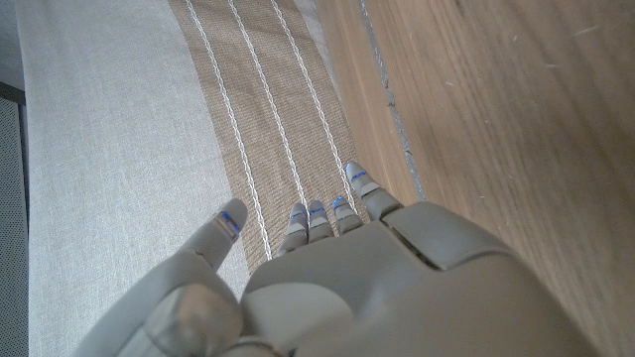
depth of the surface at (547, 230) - 12.3 cm
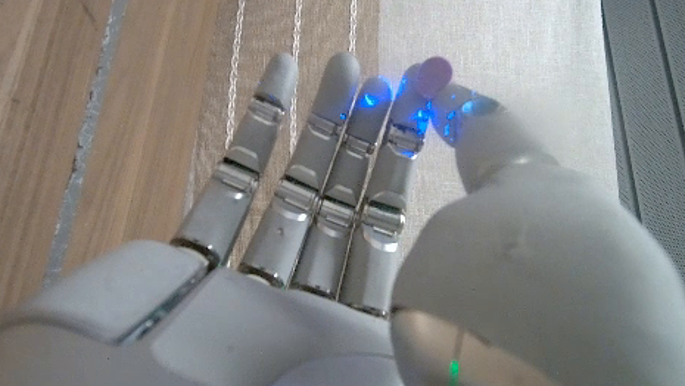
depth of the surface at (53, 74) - 24.9 cm
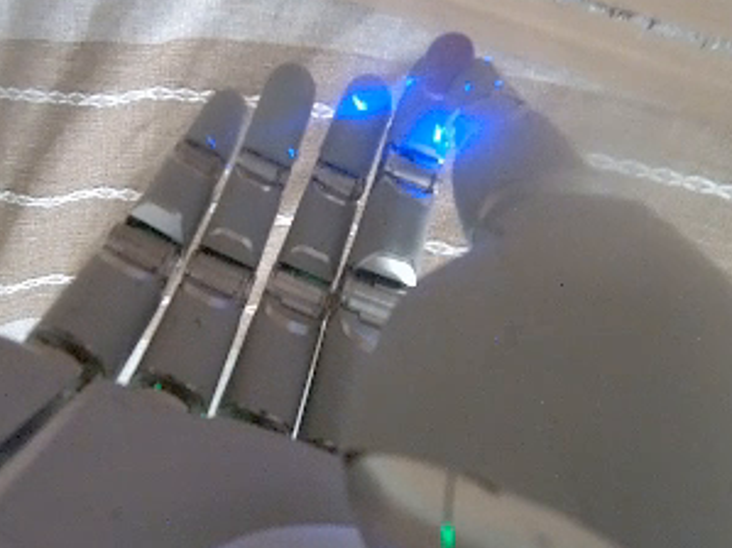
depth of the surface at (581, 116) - 52.6 cm
